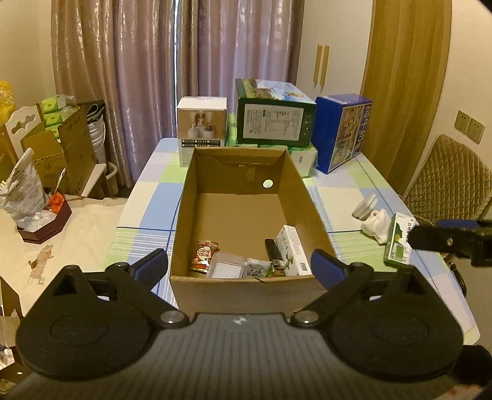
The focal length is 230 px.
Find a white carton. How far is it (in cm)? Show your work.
Pixel: (287, 241)
Edges: (281, 255), (302, 248)
Size in pixels = sqrt((302 - 281)^2 + (255 - 248)^2) = 22 px
True size: about 4.0 cm
Depth = focal length * true size / size in pixels = 230 * 4.0 / 22 = 41.8 cm
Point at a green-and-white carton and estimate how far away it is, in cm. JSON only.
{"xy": [397, 252], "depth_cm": 39.7}
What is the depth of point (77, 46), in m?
1.089
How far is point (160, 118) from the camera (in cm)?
150.3
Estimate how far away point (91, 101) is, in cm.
134.6
